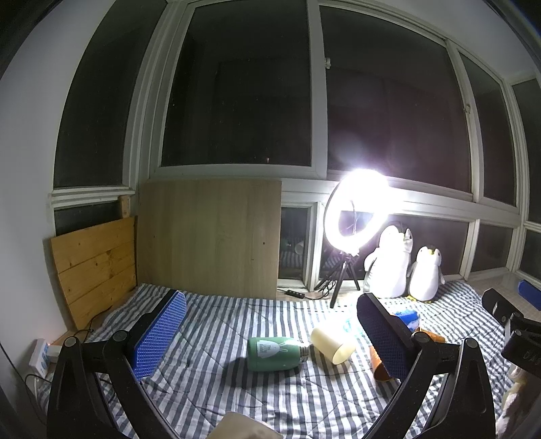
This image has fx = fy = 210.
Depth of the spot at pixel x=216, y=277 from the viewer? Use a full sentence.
The spot at pixel x=216, y=277 is at a depth of 67.9 centimetres.
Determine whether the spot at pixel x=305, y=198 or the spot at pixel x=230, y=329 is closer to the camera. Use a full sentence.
Comparing the spot at pixel x=305, y=198 and the spot at pixel x=230, y=329, the smaller distance from the camera belongs to the spot at pixel x=230, y=329.
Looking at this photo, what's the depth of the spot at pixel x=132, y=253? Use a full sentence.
Measured from the camera, the spot at pixel x=132, y=253 is 67.8 centimetres away.
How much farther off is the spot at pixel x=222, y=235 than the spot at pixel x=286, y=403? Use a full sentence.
The depth of the spot at pixel x=222, y=235 exceeds that of the spot at pixel x=286, y=403 by 40.0 centimetres.
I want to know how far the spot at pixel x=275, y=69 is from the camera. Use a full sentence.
The spot at pixel x=275, y=69 is at a depth of 64.5 centimetres.
